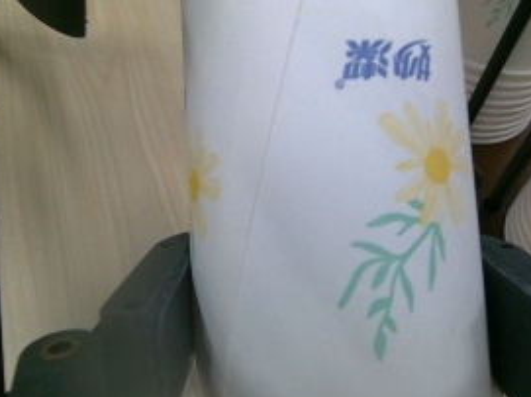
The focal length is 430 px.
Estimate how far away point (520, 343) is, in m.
0.065
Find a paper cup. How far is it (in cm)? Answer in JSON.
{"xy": [343, 384], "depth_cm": 5.5}
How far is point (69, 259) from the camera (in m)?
0.204
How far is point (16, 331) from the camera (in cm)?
18.5
